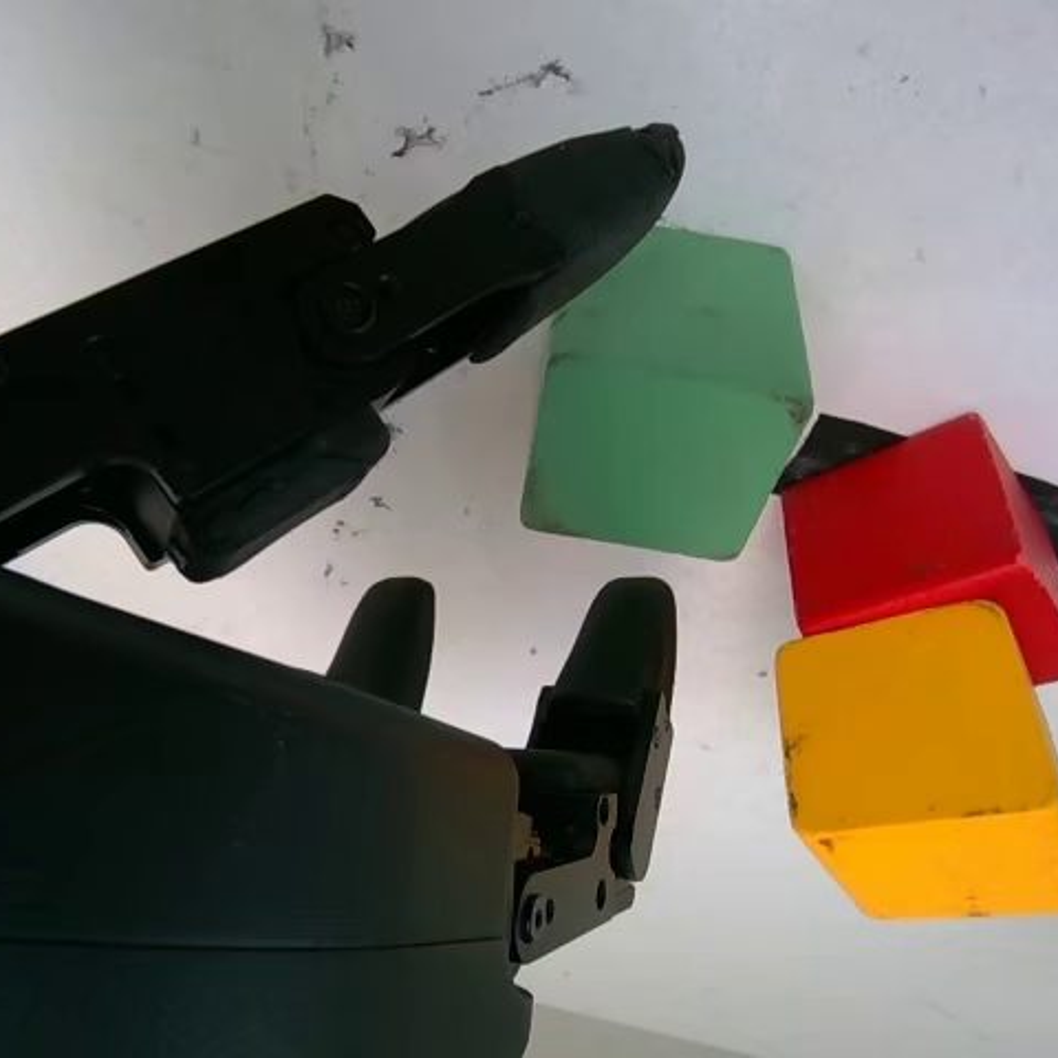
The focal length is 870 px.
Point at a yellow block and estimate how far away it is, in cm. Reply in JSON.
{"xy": [924, 776], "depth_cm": 16.3}
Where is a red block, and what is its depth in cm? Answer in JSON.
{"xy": [929, 523], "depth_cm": 19.0}
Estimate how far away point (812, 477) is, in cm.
22.1
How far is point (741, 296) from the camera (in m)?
0.17
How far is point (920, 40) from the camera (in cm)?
14.7
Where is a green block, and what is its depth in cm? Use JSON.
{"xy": [679, 395], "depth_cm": 15.8}
